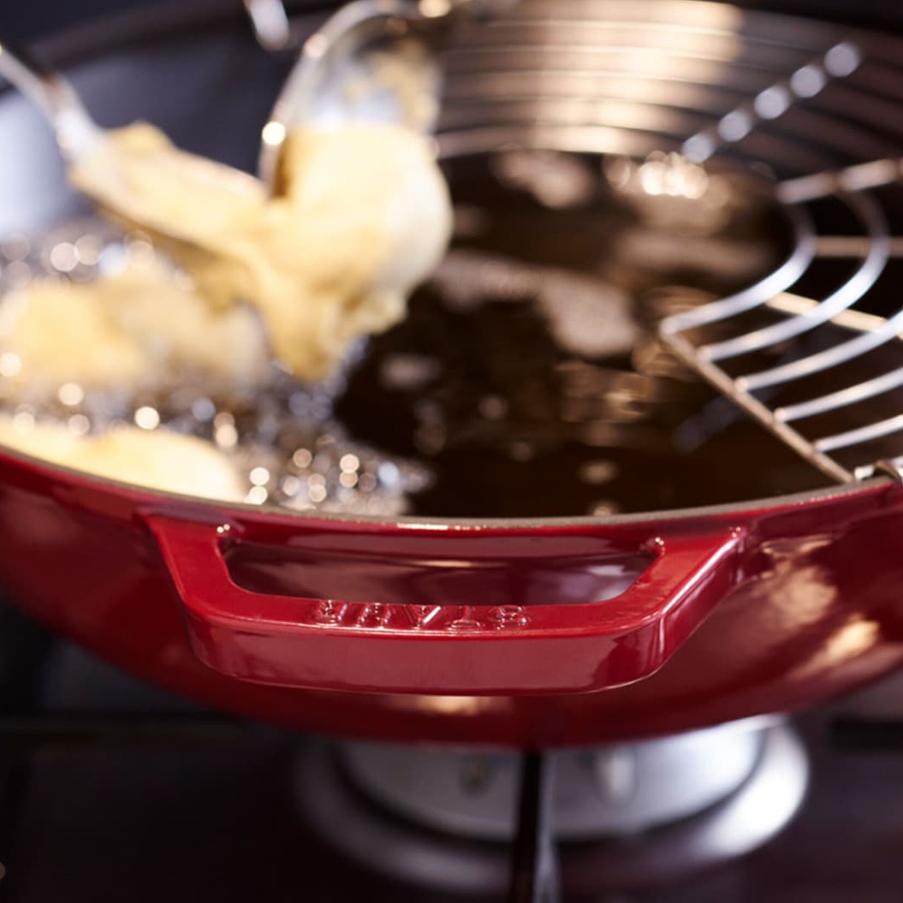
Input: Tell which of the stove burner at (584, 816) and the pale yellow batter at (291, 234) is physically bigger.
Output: the stove burner
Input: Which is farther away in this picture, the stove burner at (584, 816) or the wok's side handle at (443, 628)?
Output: the stove burner
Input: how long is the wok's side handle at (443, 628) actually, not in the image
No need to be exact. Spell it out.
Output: four inches
